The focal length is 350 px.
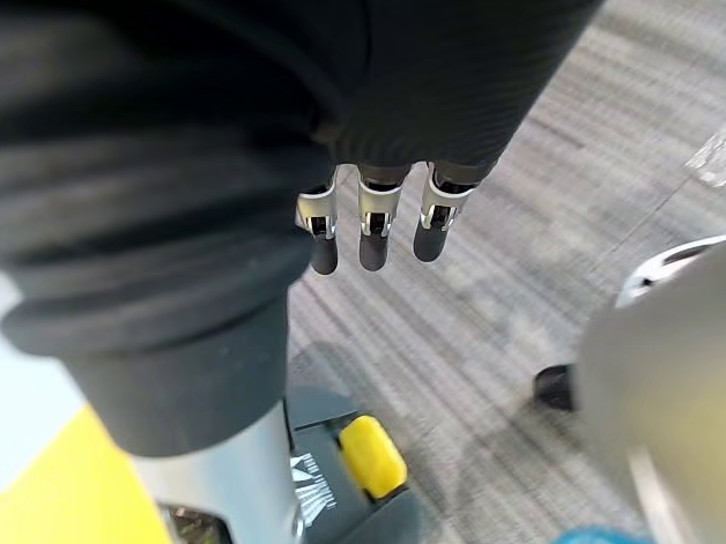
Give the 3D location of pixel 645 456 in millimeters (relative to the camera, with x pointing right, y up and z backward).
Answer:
(115, -76, -141)

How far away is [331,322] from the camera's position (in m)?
0.668

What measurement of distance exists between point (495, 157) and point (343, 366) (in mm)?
584

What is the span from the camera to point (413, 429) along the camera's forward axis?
56.6 centimetres

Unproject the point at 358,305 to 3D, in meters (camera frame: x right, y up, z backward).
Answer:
(-0.009, -0.063, -0.652)

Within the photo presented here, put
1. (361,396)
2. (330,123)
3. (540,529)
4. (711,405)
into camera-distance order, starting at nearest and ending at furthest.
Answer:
(330,123)
(711,405)
(540,529)
(361,396)

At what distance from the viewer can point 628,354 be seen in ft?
0.509

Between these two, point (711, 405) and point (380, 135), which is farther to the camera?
point (711, 405)

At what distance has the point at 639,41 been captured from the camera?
55.5 centimetres

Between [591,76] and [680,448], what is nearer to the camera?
[680,448]

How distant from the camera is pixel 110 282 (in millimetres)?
44

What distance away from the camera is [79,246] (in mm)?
42

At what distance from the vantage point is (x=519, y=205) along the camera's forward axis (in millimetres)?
575

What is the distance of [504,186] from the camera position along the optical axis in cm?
59.1

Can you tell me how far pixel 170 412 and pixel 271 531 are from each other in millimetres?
39

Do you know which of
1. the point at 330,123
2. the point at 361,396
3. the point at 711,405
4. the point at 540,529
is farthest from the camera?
the point at 361,396

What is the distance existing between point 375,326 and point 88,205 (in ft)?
1.975

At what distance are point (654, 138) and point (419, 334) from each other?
17.80 inches

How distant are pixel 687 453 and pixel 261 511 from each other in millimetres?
156

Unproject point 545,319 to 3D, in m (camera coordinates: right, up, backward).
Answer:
(0.271, -0.071, -0.526)

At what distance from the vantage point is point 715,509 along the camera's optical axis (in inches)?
4.74

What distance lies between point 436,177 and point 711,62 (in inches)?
26.30

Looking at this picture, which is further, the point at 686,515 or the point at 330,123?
the point at 686,515
